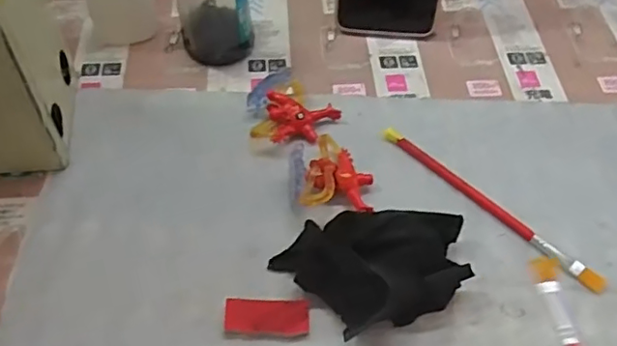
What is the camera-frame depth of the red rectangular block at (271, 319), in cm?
30.5
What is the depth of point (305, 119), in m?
0.371
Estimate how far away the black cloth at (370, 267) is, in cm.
31.0
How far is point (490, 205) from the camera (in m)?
0.349
